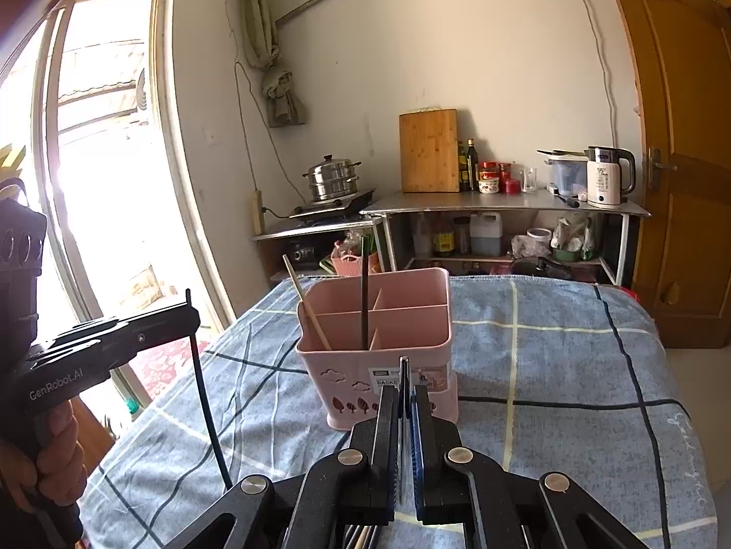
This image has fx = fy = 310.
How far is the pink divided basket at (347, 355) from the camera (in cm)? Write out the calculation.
True span ≈ 14.0 cm
Edges: (299, 356), (452, 344)
Apparent span = √((452 - 299)² + (356 - 344)²) = 153 px
Depth = focal length × true span / apparent span = 310 × 14.0 / 153 = 28.4 cm
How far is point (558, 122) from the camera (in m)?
1.146
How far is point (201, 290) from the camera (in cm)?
136.1
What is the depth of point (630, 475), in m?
0.199
